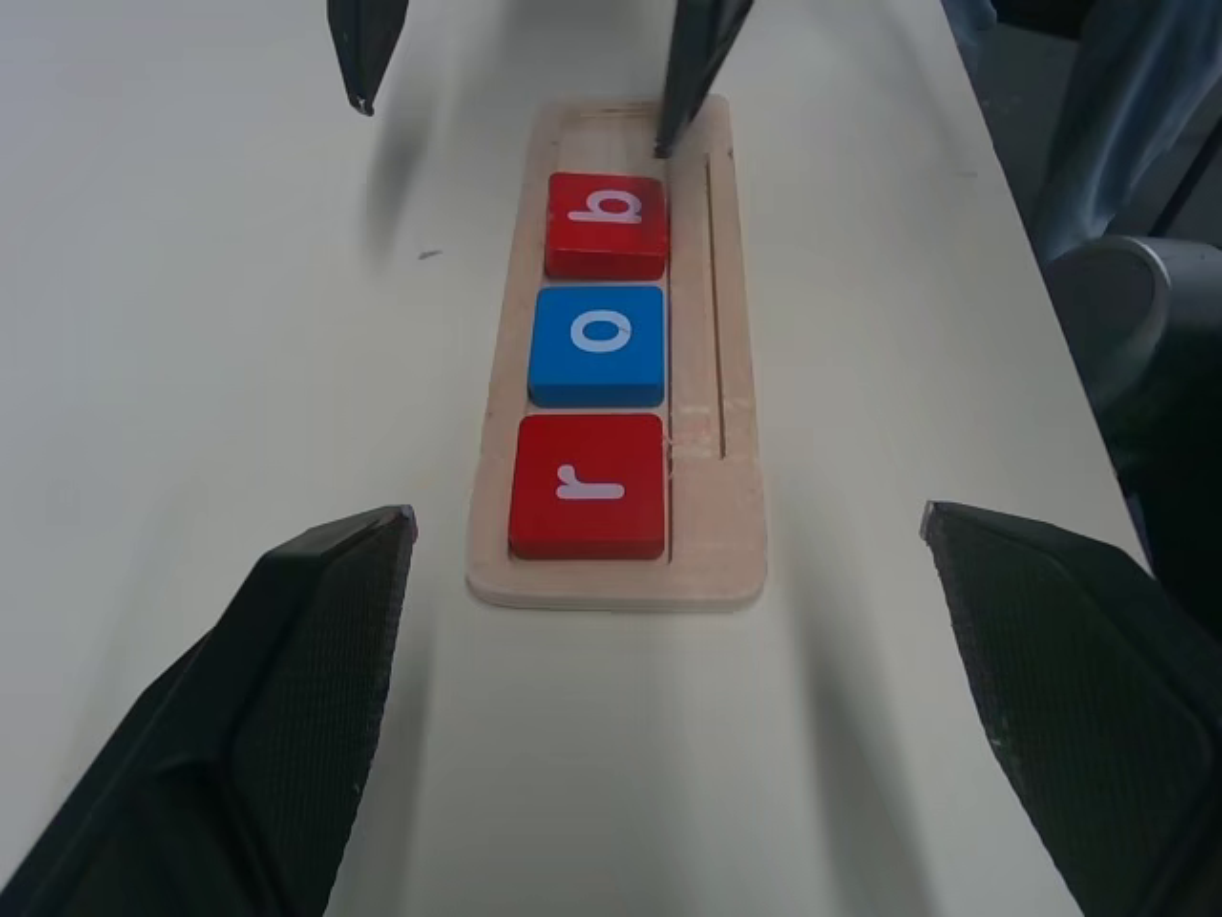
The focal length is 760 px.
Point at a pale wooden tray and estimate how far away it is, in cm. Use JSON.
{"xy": [736, 501], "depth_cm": 14.6}
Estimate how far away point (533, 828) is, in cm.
12.0
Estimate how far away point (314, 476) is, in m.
0.161
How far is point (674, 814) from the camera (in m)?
0.121
